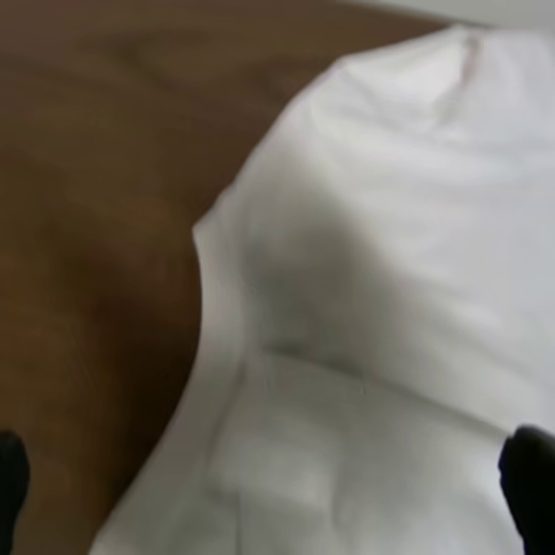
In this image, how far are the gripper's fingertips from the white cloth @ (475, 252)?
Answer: 20.9 cm
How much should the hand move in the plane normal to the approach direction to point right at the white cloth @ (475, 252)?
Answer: right: 11.1 cm and down: 3.2 cm
